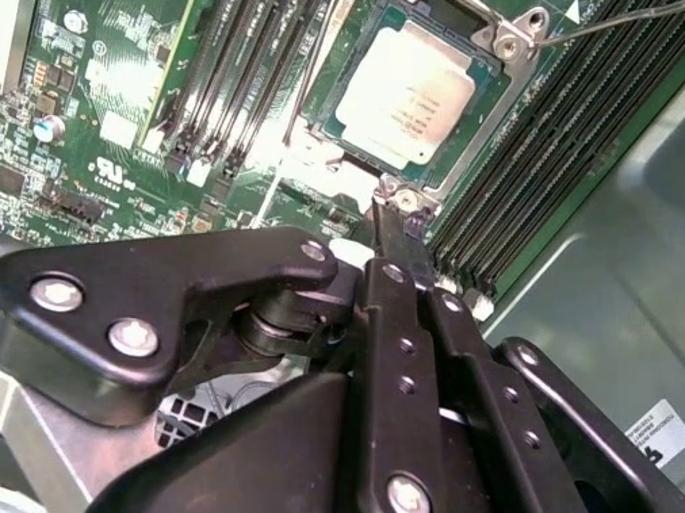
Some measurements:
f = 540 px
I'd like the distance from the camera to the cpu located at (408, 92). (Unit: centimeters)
20.2 cm
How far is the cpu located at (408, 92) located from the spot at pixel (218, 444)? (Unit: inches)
6.5 in
